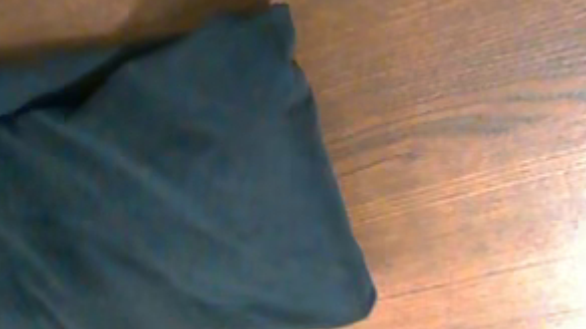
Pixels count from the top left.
- Depth estimate for the spot at pixel (380, 229), please. Tell me briefly.
- 35.6cm.
- What's the distance from my viewpoint to the spot at pixel (91, 69)? Tell me briefly.
- Around 33.3cm.
- Taking depth into account, what's the distance between the spot at pixel (386, 55) and the spot at pixel (91, 69)? Tell me briefly.
- Looks like 15.2cm.
- What's the camera's distance to the spot at pixel (450, 325)? Answer in a sentence.
- It's roughly 36.7cm from the lens.
- I want to know how far the spot at pixel (574, 9) is from the camera. Tell me briefly.
- Approximately 30.6cm.
